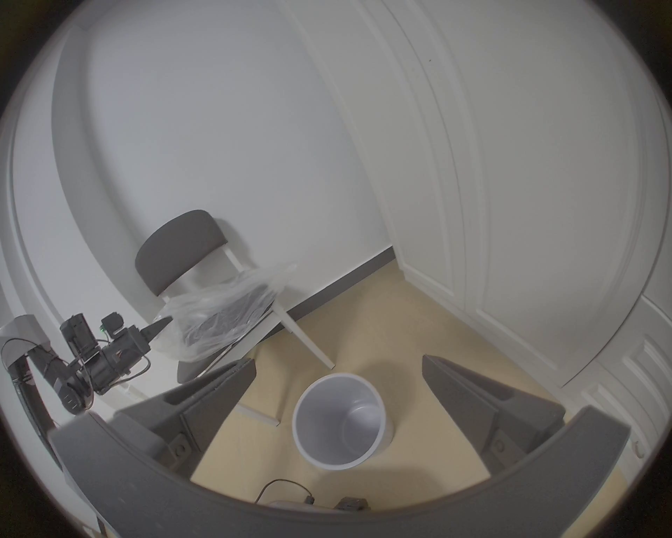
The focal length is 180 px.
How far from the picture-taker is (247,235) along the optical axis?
781 mm

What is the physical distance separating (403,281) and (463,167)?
27.72 inches

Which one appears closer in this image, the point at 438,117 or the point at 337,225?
the point at 438,117

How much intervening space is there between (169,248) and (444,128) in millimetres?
929

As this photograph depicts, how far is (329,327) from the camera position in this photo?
2.944ft

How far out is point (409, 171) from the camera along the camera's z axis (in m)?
0.438

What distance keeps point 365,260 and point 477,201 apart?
0.758 meters

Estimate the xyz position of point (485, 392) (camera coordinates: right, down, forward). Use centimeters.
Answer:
(5.4, 4.4, 4.6)

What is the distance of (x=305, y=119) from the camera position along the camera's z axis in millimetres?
656

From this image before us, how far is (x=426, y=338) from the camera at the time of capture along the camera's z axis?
24.73 inches

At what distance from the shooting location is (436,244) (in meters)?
0.517

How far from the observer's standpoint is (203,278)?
771 millimetres

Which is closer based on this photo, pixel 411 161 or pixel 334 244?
pixel 411 161

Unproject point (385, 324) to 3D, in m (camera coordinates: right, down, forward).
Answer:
(0.221, 0.241, 0.766)

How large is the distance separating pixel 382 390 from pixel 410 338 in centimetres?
22.9

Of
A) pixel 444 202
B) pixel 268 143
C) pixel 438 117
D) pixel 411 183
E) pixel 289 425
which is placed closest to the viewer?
pixel 438 117

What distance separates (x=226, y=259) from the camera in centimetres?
78.4

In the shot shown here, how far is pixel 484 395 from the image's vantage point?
44 millimetres

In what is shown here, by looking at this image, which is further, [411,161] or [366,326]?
[366,326]

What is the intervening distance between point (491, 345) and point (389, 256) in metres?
0.744

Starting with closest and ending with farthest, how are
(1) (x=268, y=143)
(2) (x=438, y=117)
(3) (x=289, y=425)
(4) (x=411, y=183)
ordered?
(2) (x=438, y=117), (4) (x=411, y=183), (3) (x=289, y=425), (1) (x=268, y=143)

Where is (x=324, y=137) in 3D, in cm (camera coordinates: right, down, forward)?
(-5.2, -61.0, 71.6)

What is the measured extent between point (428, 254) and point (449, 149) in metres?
0.368
